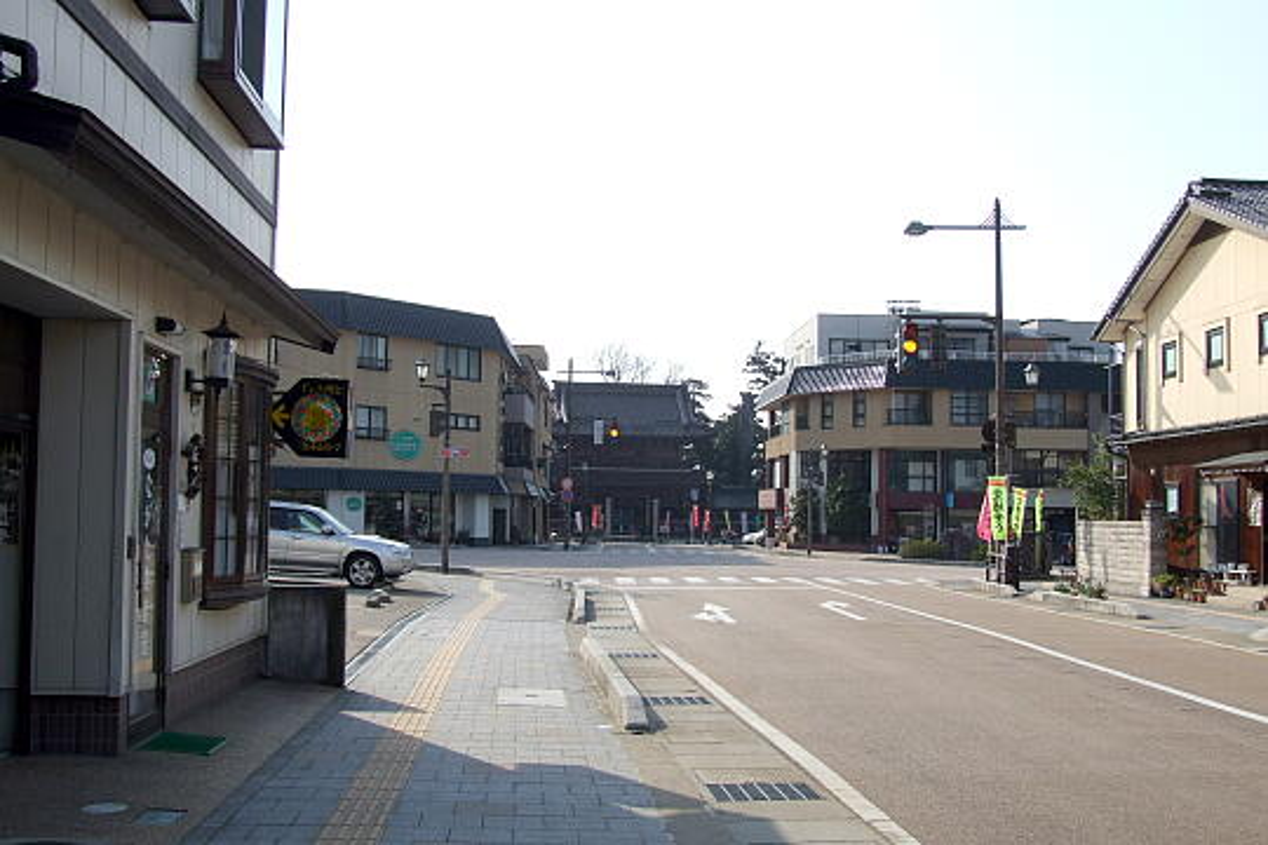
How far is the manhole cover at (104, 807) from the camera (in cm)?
735.0
